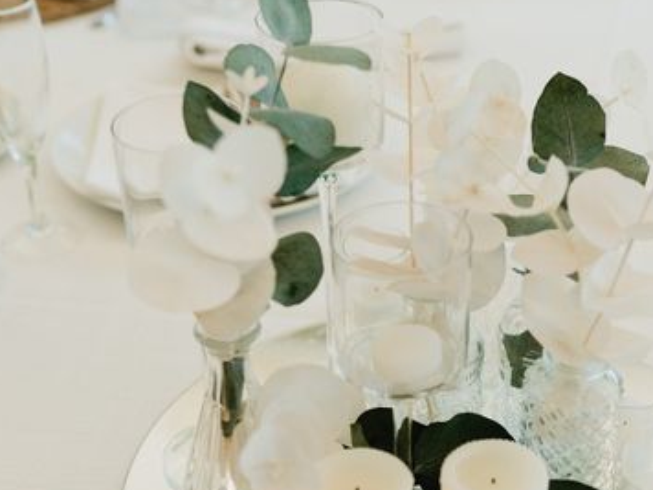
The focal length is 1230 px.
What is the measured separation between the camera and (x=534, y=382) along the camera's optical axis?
2.29 ft

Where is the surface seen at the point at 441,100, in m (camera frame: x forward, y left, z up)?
(0.68, -0.06, 0.08)

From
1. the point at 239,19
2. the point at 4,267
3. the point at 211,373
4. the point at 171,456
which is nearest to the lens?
the point at 211,373

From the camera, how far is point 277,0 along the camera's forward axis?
634 mm

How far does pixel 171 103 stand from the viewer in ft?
2.22

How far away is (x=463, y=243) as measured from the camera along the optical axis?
1.94 ft

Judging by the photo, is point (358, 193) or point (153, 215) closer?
point (153, 215)

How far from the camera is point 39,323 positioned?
0.98m

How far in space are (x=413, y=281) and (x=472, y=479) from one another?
0.10 meters

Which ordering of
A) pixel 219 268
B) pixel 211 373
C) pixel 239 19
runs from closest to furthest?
pixel 219 268 < pixel 211 373 < pixel 239 19

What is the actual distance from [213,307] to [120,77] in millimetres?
871

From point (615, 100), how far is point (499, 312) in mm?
178

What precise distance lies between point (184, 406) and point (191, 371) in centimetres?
5

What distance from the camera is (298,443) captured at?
22.1 inches

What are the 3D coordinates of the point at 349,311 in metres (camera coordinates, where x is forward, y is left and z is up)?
(0.64, -0.01, -0.03)

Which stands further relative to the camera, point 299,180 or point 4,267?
point 4,267

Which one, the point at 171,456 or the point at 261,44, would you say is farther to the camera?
the point at 171,456

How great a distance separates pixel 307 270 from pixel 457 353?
0.33 feet

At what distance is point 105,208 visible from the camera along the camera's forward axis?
3.63 ft

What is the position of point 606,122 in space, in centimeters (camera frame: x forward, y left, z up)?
(64, -15, 6)

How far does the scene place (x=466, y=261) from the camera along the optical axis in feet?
1.96

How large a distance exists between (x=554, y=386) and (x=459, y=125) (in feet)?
0.59

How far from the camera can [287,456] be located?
55 centimetres
